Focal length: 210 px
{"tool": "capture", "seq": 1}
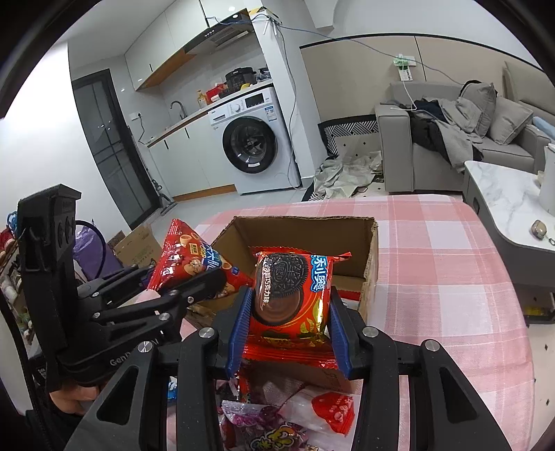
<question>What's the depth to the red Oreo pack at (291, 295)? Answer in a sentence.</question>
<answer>The distance between the lens and the red Oreo pack at (291, 295) is 10.7 centimeters.</answer>
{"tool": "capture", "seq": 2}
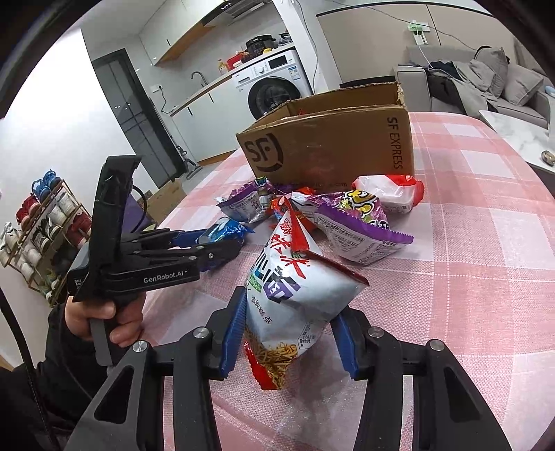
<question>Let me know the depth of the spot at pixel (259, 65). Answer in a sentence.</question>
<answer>The spot at pixel (259, 65) appears at a camera distance of 128.9 centimeters.</answer>
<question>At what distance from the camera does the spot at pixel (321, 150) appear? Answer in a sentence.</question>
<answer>The distance from the camera to the spot at pixel (321, 150) is 20.3 centimeters.</answer>
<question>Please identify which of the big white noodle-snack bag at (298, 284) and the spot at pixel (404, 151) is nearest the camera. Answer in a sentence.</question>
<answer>Comparing how far the big white noodle-snack bag at (298, 284) and the spot at pixel (404, 151) are from the camera, the nearer is the big white noodle-snack bag at (298, 284).</answer>
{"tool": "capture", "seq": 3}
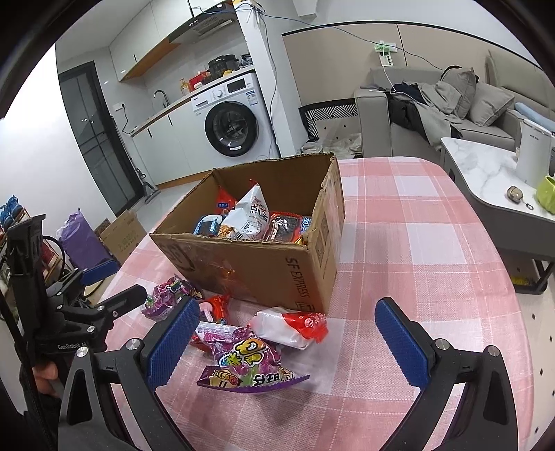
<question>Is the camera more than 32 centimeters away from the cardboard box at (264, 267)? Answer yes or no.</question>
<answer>No</answer>
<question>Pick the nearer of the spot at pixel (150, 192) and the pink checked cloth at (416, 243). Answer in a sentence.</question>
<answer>From the camera's viewpoint, the closer of the spot at pixel (150, 192) and the pink checked cloth at (416, 243) is the pink checked cloth at (416, 243).</answer>
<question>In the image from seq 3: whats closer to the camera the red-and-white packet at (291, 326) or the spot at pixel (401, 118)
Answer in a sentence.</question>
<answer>Looking at the red-and-white packet at (291, 326) and the spot at pixel (401, 118), the camera sits closer to the red-and-white packet at (291, 326).</answer>
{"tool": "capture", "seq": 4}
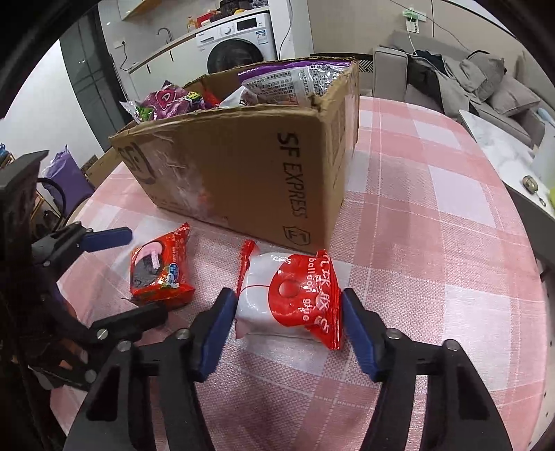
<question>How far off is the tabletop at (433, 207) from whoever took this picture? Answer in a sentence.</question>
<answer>The tabletop at (433, 207) appears at a camera distance of 15.7 centimeters.</answer>
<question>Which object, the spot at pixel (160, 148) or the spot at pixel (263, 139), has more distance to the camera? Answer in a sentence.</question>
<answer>Of the spot at pixel (160, 148) and the spot at pixel (263, 139), the more distant from the viewpoint is the spot at pixel (160, 148).</answer>
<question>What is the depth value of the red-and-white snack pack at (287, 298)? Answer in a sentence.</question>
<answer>In camera coordinates, the red-and-white snack pack at (287, 298) has a depth of 10.3 centimeters.</answer>
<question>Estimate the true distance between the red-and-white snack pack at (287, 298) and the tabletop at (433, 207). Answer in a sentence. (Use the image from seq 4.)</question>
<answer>As the crow flies, the red-and-white snack pack at (287, 298) to the tabletop at (433, 207) is 15.2 centimeters.</answer>
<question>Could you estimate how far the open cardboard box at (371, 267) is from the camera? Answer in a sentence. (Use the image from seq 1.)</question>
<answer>The open cardboard box at (371, 267) appears at a camera distance of 16.3 centimeters.</answer>
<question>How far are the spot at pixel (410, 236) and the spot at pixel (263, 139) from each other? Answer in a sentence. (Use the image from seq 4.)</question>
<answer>The straight-line distance between the spot at pixel (410, 236) and the spot at pixel (263, 139) is 12.7 centimeters.</answer>
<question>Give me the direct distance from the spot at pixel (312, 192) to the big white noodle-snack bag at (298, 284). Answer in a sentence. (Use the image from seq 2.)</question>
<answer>The spot at pixel (312, 192) and the big white noodle-snack bag at (298, 284) sit about 16.3 centimeters from each other.</answer>
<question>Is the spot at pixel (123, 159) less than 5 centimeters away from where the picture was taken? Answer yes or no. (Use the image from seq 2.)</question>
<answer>No</answer>
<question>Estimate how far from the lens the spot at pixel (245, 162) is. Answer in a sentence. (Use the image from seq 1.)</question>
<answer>Seen from the camera, the spot at pixel (245, 162) lies at a depth of 170.1 centimeters.</answer>
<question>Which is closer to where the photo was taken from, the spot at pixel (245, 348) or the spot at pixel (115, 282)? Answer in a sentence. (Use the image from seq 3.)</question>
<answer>When the spot at pixel (245, 348) and the spot at pixel (115, 282) are compared by distance to the camera, the closer is the spot at pixel (245, 348).</answer>
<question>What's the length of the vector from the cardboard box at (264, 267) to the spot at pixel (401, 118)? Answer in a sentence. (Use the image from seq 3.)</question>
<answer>The segment joining the cardboard box at (264, 267) and the spot at pixel (401, 118) has a length of 127.9 centimeters.</answer>
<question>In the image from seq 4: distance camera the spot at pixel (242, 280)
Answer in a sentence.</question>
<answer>Along the camera's viewing axis, the spot at pixel (242, 280) is 11.7 centimeters out.</answer>
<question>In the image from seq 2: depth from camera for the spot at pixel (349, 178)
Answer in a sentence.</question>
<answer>Judging by eye, the spot at pixel (349, 178) is 21.0 centimeters from the camera.</answer>
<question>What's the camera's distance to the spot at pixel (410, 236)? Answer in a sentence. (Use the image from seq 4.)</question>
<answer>Measured from the camera, the spot at pixel (410, 236) is 14.4 centimeters away.</answer>
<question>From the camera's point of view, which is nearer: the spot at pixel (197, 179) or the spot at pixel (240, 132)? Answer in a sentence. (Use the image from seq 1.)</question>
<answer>Between the spot at pixel (240, 132) and the spot at pixel (197, 179), the nearer to the camera turns out to be the spot at pixel (240, 132).</answer>
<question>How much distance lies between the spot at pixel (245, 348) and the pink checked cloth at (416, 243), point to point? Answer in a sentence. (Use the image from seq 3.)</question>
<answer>The spot at pixel (245, 348) and the pink checked cloth at (416, 243) are 22.7 centimeters apart.</answer>
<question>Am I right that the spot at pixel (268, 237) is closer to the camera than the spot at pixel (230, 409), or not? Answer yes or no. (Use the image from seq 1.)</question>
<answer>No</answer>
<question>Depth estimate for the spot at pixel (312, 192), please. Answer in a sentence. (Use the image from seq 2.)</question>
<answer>The depth at the spot at pixel (312, 192) is 23.3 centimeters.</answer>
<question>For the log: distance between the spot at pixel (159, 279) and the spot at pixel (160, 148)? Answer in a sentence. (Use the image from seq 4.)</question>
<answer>The straight-line distance between the spot at pixel (159, 279) and the spot at pixel (160, 148) is 8.5 centimeters.</answer>
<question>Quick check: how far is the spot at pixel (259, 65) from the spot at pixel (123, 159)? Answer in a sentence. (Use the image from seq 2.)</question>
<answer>The direct distance between the spot at pixel (259, 65) and the spot at pixel (123, 159) works out to 180.6 centimeters.</answer>
